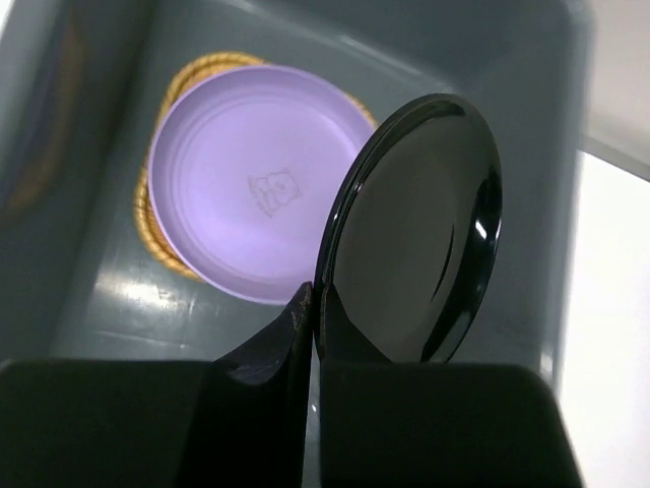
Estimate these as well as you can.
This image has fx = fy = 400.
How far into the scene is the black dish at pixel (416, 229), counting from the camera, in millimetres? 173 mm
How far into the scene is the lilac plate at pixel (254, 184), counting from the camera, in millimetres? 338 mm
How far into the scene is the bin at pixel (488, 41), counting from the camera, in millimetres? 375 mm
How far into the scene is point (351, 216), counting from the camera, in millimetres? 148 mm
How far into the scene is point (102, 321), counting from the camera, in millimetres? 311 mm
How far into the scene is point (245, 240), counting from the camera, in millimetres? 327 mm
